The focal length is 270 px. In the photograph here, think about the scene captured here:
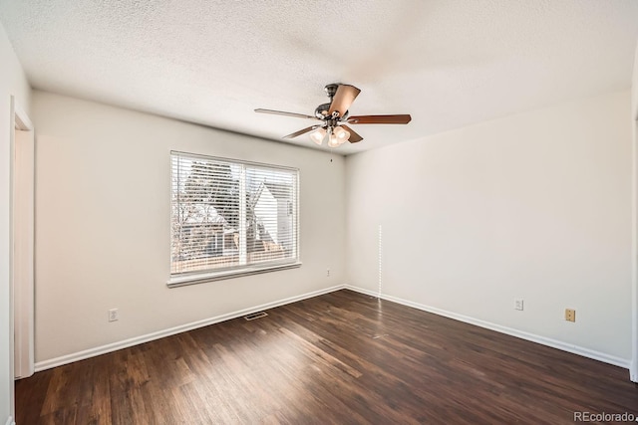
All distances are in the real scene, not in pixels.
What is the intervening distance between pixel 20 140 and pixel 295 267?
3219 mm

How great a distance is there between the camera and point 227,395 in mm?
2008

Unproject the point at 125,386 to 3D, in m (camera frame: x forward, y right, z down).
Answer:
(2.11, -1.51, 1.36)

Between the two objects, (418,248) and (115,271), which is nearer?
(115,271)

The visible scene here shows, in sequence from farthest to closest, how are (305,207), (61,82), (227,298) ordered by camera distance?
1. (305,207)
2. (227,298)
3. (61,82)

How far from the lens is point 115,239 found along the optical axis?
8.92 feet

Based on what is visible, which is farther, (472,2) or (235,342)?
(235,342)

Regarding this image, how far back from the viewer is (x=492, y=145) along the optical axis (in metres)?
3.14

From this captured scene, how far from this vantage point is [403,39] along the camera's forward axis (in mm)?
1710

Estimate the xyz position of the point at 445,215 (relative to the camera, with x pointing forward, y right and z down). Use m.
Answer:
(3.58, 1.66, 0.04)

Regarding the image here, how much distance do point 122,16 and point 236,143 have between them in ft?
6.84

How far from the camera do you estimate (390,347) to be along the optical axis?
8.96 ft

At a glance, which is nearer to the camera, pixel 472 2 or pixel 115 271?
pixel 472 2

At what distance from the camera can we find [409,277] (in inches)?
156

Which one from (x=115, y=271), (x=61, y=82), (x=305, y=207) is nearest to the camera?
(x=61, y=82)

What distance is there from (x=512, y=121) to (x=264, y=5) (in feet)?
9.42

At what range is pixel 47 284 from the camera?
2.39 meters

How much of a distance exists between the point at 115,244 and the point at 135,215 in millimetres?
334

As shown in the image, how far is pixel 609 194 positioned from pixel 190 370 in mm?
4017

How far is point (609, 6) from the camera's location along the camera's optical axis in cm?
145

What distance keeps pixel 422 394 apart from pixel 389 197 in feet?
9.00

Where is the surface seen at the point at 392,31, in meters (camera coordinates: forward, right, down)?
(1.64, 0.44, -1.09)

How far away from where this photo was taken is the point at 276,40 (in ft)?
5.66
